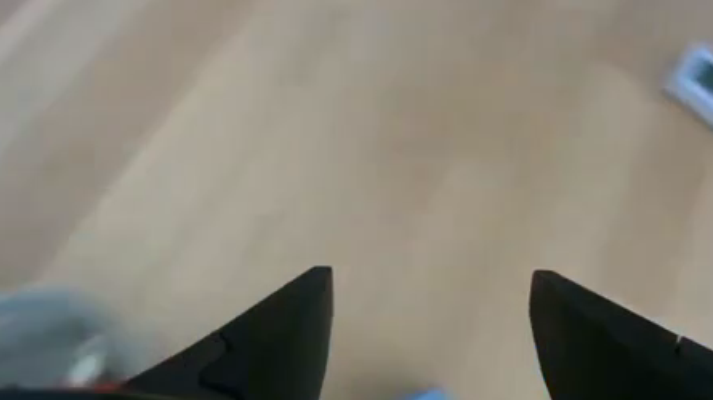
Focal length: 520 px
Assess if point (x=103, y=112) is at a larger distance from the camera than point (x=40, y=383). Return a boolean.
true
If you stretched a string from point (x=40, y=383) straight to point (x=161, y=223), how long would it be? Write numbers in words.
eight centimetres
Which has the larger depth value, point (x=161, y=223) or point (x=226, y=2)?
point (x=226, y=2)
